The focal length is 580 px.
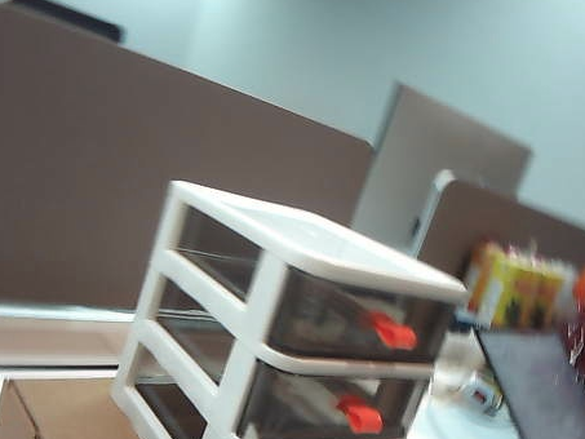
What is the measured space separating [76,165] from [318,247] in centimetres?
45.4

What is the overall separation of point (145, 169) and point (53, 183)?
0.109 metres

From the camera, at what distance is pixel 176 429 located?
350 millimetres

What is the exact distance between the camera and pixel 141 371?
396 millimetres

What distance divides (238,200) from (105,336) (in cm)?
40.3

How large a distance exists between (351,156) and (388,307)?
1.959ft

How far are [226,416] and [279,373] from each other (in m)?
0.037

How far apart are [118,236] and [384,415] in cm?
48.0

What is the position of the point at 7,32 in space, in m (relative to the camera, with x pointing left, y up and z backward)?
(0.287, 0.187, -0.605)

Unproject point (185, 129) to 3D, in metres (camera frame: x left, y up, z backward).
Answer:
(0.134, 0.112, -0.744)

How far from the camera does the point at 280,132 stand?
2.696ft

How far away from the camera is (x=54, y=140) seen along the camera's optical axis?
0.659 metres

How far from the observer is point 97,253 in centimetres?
73.1

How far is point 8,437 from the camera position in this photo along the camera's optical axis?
36.7 centimetres

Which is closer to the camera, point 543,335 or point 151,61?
point 151,61

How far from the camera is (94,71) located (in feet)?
2.176

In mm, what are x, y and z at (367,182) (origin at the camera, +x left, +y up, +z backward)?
(-120, 59, -944)

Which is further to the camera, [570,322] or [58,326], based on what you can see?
[570,322]

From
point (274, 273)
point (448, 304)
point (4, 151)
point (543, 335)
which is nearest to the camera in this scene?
point (274, 273)

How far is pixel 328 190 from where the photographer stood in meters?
0.899

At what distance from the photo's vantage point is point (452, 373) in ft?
3.148

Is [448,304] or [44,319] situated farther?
[44,319]

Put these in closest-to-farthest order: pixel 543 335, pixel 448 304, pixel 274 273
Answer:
pixel 274 273
pixel 448 304
pixel 543 335
